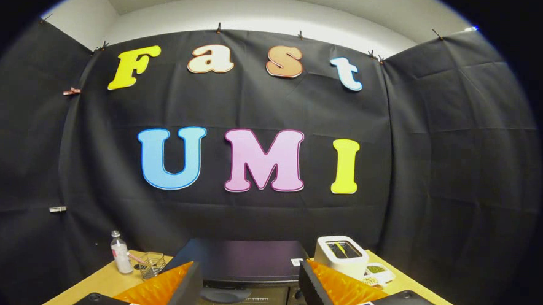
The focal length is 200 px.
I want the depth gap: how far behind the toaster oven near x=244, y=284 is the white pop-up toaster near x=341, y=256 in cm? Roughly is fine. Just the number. 18
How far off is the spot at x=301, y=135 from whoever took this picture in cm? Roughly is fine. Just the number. 95
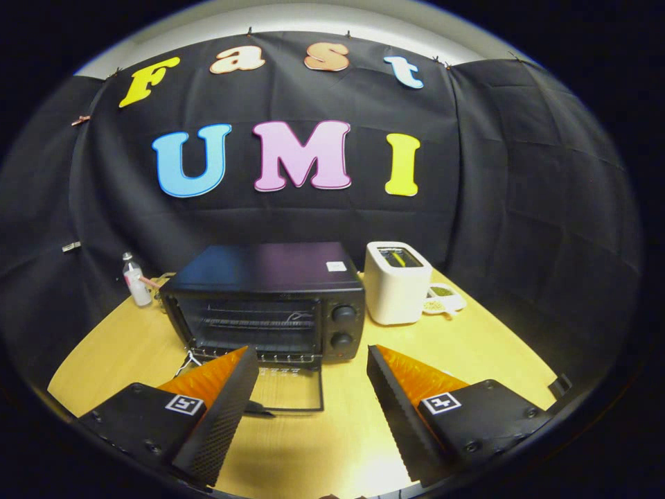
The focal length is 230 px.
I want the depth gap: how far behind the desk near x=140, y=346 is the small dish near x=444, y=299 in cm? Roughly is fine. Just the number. 23
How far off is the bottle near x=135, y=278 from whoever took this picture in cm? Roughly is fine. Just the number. 46
